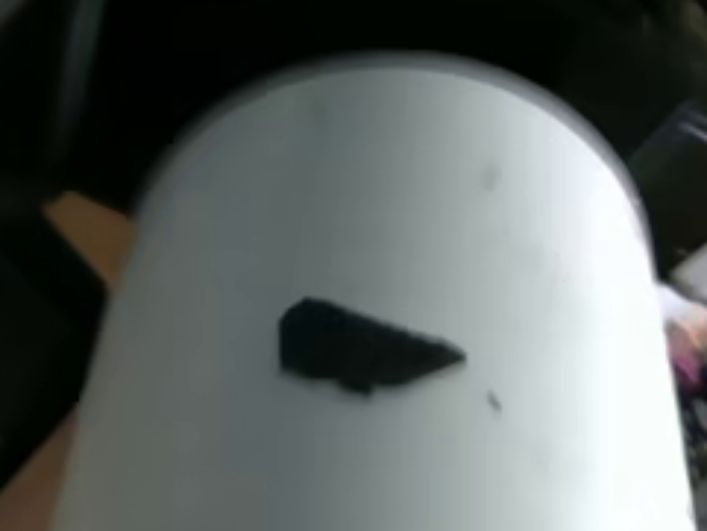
The spot at pixel [511, 318] has a depth from the camera of 89 millimetres.
A string stretched from the spot at pixel [186, 470] to the spot at pixel [19, 13] would measure 92 millimetres.
The spot at pixel [186, 470] has a depth from the camera of 76 millimetres.
Relative to the camera, the spot at pixel [19, 13] sits at a depth of 143 millimetres.
